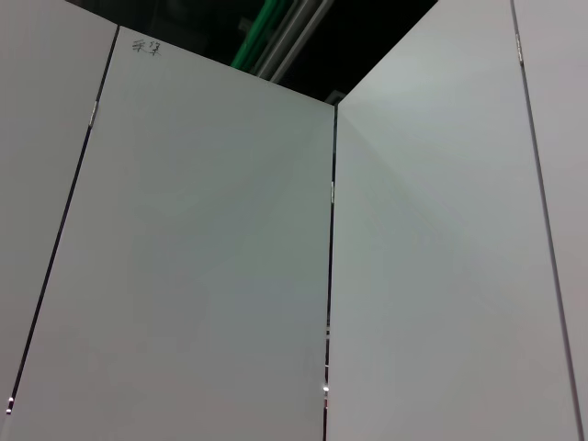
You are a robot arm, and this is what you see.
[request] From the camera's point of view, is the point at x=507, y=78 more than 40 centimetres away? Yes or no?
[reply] Yes
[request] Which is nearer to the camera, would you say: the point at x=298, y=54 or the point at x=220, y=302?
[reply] The point at x=220, y=302
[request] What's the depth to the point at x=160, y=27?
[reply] Approximately 259.6 centimetres
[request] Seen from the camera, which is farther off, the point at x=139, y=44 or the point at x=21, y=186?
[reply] The point at x=139, y=44
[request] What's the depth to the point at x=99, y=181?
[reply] Approximately 77.3 centimetres
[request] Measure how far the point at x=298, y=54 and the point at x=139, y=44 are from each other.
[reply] Approximately 160.6 centimetres
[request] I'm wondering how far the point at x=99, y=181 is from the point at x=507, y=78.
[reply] Approximately 54.1 centimetres
